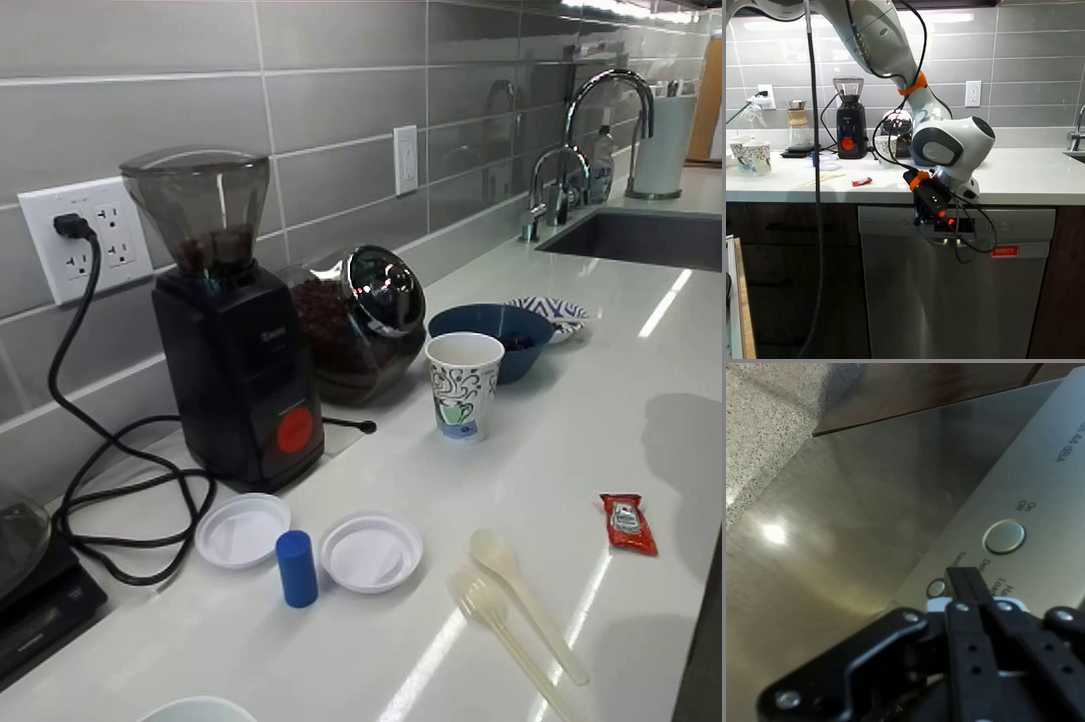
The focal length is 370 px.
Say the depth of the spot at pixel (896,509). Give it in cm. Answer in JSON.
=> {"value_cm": 32.7}
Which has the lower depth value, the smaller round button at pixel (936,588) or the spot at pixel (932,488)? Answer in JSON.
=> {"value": "smaller round button at pixel (936,588)"}
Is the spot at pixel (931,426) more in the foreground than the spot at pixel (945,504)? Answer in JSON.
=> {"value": false}
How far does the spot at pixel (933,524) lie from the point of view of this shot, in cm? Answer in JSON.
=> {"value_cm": 27.3}
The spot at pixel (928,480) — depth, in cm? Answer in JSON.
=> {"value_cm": 31.5}
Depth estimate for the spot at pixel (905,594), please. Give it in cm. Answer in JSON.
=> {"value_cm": 20.8}
